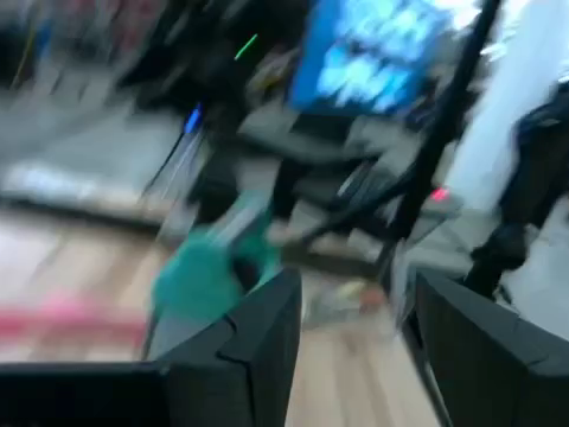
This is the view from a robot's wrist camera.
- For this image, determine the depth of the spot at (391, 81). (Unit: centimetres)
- Depth: 120.1 centimetres.
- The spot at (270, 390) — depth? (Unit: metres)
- Around 0.072 metres.
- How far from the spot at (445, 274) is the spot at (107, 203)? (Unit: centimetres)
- About 73.1 centimetres, straight-line.
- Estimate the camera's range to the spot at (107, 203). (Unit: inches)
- Looks like 30.9 inches.
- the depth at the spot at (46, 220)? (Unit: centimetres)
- 71.3 centimetres.
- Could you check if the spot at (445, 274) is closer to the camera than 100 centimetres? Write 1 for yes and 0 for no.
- 1
